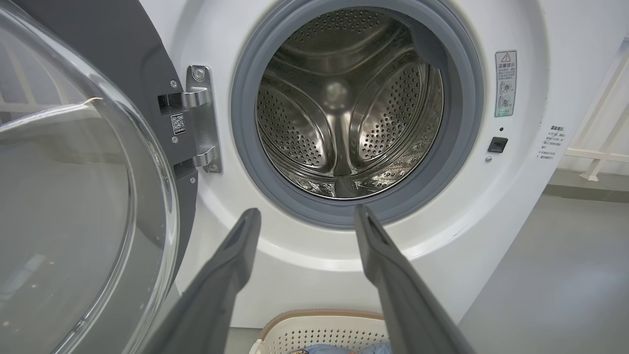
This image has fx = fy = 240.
**How much distance lies between the cream basket at pixel (325,331) and the white washing machine at pixel (496,206), point to point?**
347 mm

**Camera distance of the cream basket at pixel (325,331)?**
429 mm

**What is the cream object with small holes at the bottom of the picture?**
A laundry basket

**If I'm looking through this camera, how far away is the surface at (287,157)?**
619 mm

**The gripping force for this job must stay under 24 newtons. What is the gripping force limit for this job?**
24 newtons

**How far off is the white washing machine at pixel (496,206) from whoever took this picture?**
339 mm

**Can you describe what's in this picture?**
A gripper with two dark fingers faces an open front-loading washing machine with an empty metal drum, and a cream basket holding some blue cloth sits below.

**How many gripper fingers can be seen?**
Two

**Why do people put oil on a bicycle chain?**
Oil reduces friction and helps protect the chain from wear and rust.

